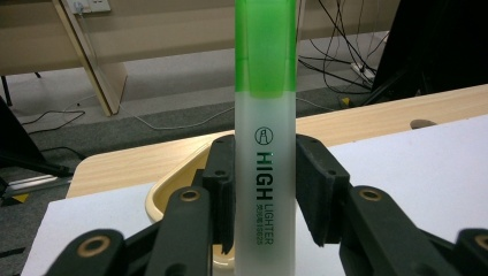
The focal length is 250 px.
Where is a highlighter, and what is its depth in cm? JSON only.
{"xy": [265, 16], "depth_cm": 8.5}
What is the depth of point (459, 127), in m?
0.379
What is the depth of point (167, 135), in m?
1.431
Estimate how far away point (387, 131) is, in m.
0.407
